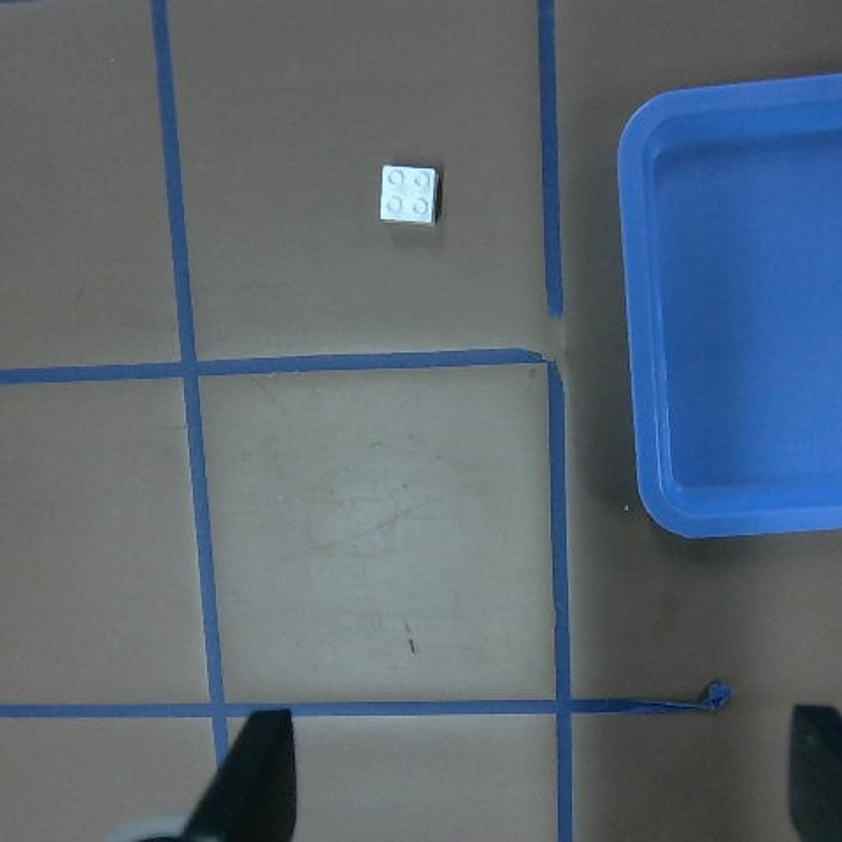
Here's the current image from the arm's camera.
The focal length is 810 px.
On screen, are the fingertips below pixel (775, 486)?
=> yes
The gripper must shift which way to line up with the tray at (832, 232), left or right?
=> right
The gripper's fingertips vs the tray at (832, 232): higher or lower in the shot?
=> lower
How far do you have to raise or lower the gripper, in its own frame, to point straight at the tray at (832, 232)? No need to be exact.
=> up by 14 cm
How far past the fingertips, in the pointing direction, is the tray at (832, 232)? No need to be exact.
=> 36 cm
